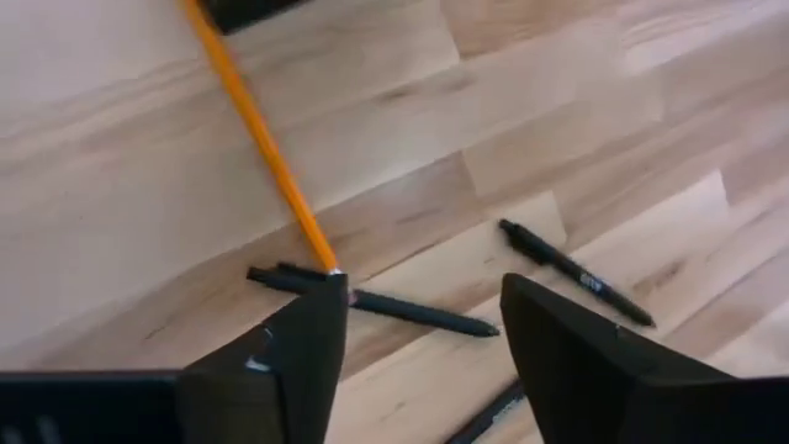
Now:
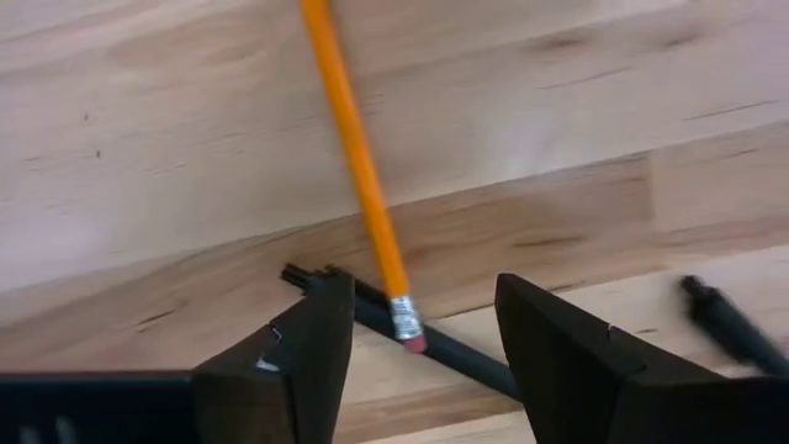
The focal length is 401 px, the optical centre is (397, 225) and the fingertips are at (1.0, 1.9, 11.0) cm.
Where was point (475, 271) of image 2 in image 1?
[378, 245]
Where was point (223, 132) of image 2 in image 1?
[183, 183]
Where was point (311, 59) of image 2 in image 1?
[240, 125]
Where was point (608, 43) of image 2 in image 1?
[422, 92]
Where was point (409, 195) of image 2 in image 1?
[326, 203]
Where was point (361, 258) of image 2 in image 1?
[301, 252]
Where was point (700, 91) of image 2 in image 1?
[479, 113]
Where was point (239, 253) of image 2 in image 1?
[211, 268]
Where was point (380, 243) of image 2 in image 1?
[313, 238]
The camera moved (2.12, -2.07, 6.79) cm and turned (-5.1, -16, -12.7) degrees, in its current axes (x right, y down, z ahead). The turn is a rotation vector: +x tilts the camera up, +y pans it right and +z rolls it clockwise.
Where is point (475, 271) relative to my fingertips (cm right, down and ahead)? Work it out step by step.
Same point in image 1: (378, 245)
Lens distortion: small
Corrected for the turn = (378, 245) rotated by (5.1, 16, 12.7) degrees = (491, 217)
Shift in y = 217 - 271 = -54 px
Pixels from centre = 217 - 225 = -8 px
Depth = (focal length · move down - pixels from centre · move ahead) / shift = (401 · (-2.07) - (-8) · 6.79) / (-54) = (-830.07 - (-54.32)) / (-54) = -775.75 / (-54) = 14.4 cm
Right of the camera = (x - centre x) · depth / focal length = (475 - 397) · 14.4 / 401 = 2.8 cm
Down from the camera = (y - centre y) · depth / focal length = (271 - 225) · 14.4 / 401 = 1.7 cm
Offset = (right, down, depth) - fingertips = (2.8, 1.7, 14.4) - (1.0, 1.9, 11.0) = (1.8, -0.2, 3.4) cm
Is that point where the fingertips would close? no
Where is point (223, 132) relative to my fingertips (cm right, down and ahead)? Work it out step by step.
Same point in image 1: (183, 183)
Lens distortion: small
Corrected for the turn = (183, 183) rotated by (5.1, 16, 12.7) degrees = (325, 121)
Shift in x = 325 - 223 = 102 px
Pixels from centre = 325 - 397 = -72 px
Depth = (focal length · move right - pixels from centre · move ahead) / shift = (401 · 2.12 - (-72) · 6.79) / 102 = (850.12 - (-488.88)) / 102 = 1339 / 102 = 13.1 cm
Right of the camera = (x - centre x) · depth / focal length = (223 - 397) · 13.1 / 401 = -5.7 cm
Down from the camera = (y - centre y) · depth / focal length = (132 - 225) · 13.1 / 401 = -3.0 cm
Offset = (right, down, depth) - fingertips = (-5.7, -3.0, 13.1) - (1.0, 1.9, 11.0) = (-6.7, -4.9, 2.1) cm
Is that point where the fingertips would close? no
